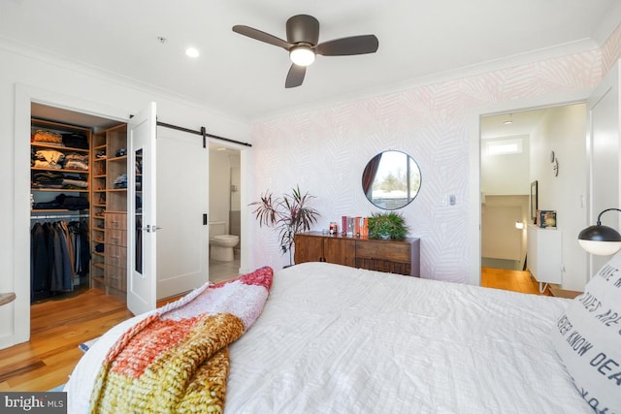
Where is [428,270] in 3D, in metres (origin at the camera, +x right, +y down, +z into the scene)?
(1.27, 0.69, 3.04)

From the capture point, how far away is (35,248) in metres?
3.19

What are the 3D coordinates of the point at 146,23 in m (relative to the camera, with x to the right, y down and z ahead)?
(-1.22, -1.36, 2.09)

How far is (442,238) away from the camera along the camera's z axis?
9.74 feet

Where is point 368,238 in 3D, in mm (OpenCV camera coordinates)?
(628, 338, 3072)

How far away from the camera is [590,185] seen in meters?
2.16

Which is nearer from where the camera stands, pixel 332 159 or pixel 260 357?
pixel 260 357

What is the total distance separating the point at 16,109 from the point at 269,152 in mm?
2649

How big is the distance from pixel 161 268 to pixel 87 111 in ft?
6.02

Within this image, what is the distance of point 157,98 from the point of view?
10.9ft

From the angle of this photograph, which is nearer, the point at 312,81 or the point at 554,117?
the point at 312,81

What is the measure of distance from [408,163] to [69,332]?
3696mm

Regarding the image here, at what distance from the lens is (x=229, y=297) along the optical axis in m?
1.26

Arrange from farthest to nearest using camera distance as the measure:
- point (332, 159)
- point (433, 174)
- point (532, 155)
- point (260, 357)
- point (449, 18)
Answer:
point (532, 155)
point (332, 159)
point (433, 174)
point (449, 18)
point (260, 357)

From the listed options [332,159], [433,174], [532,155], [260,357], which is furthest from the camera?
[532,155]

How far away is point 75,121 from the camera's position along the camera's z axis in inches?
141

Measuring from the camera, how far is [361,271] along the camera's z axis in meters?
1.96

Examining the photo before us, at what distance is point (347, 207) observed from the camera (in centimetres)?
357

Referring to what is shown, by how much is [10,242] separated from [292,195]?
9.27ft

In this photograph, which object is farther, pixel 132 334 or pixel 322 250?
pixel 322 250

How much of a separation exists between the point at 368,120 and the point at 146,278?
2920 millimetres

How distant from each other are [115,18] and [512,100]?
3.37 meters

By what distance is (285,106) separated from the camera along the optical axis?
3.90 meters
